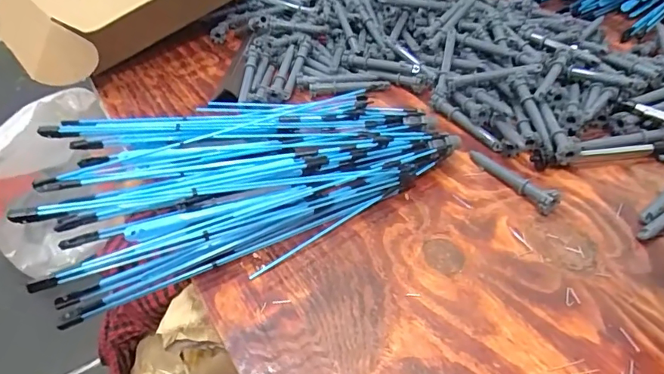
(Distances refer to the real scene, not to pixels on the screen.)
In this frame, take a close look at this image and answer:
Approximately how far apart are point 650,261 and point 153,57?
63.9 cm

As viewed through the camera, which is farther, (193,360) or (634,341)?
(193,360)

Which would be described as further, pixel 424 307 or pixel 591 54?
pixel 591 54

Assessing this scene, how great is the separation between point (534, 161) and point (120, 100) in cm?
48.6

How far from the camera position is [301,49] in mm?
622

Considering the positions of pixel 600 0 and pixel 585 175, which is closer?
pixel 585 175

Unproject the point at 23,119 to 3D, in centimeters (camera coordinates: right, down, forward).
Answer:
(-79.4, -17.3, 123.1)

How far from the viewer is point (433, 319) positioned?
0.346 m

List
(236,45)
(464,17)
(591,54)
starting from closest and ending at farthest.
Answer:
(591,54) → (464,17) → (236,45)

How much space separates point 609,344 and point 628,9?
0.592m

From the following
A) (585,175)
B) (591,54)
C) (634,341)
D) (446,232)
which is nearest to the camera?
(634,341)

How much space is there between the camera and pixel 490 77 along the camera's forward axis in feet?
1.734

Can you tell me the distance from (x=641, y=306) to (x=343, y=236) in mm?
228

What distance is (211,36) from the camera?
2.315 ft

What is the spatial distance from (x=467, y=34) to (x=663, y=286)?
0.357 metres

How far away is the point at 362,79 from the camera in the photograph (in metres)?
0.588

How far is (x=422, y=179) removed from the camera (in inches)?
17.82

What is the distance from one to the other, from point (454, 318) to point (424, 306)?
2.3 cm

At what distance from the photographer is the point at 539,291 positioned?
1.185 feet

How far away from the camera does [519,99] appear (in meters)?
0.504

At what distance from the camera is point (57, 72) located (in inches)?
23.74

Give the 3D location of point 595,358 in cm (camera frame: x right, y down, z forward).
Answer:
(17.6, 11.4, 31.8)

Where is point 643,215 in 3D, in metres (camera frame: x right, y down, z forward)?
(0.263, 0.024, 0.403)
